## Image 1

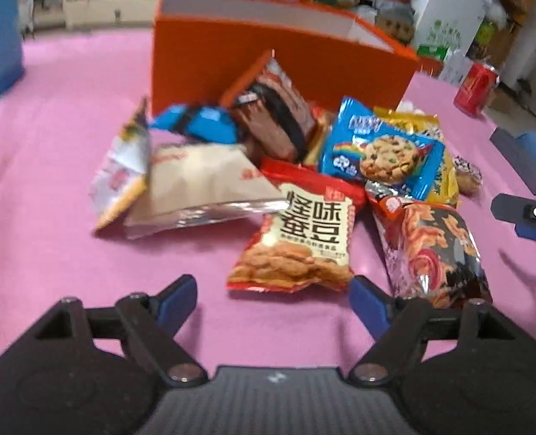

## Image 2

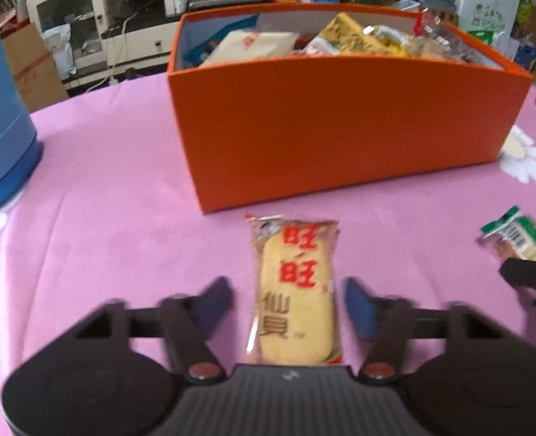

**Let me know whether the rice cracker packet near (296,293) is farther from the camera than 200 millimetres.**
Nope

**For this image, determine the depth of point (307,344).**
Along the camera's viewing axis, point (307,344) is 117 millimetres out.

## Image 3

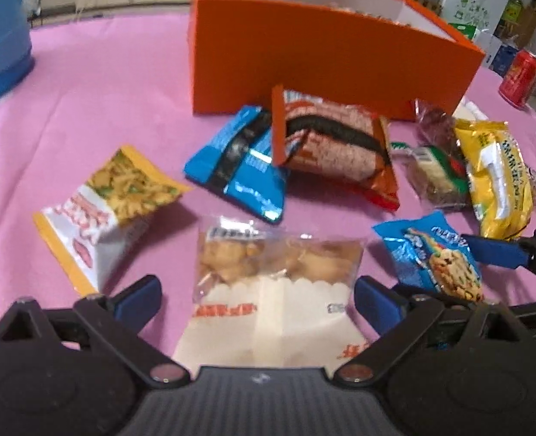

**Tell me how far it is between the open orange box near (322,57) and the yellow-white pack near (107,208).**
Going straight from the open orange box near (322,57) to the yellow-white pack near (107,208) covers 191 millimetres.

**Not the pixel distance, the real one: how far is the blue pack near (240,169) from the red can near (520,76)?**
The Euclidean distance from the blue pack near (240,169) to the red can near (520,76) measures 589 millimetres.

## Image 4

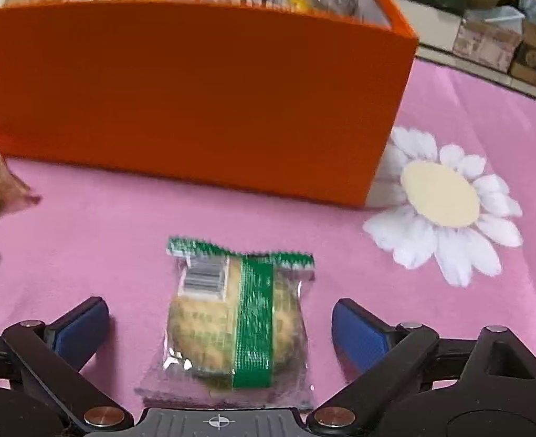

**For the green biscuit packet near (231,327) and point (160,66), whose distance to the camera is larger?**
Measured from the camera, the farther of the green biscuit packet near (231,327) and point (160,66) is point (160,66).

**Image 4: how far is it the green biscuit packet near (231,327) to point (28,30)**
Measured in 3D, the distance from the green biscuit packet near (231,327) to point (28,30) is 168 millimetres.

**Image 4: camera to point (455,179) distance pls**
The camera is separated from point (455,179) by 256 millimetres.

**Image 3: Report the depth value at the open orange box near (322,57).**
The open orange box near (322,57) sits 227 millimetres from the camera.

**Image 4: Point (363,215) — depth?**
Looking through the camera, point (363,215) is about 219 millimetres away.

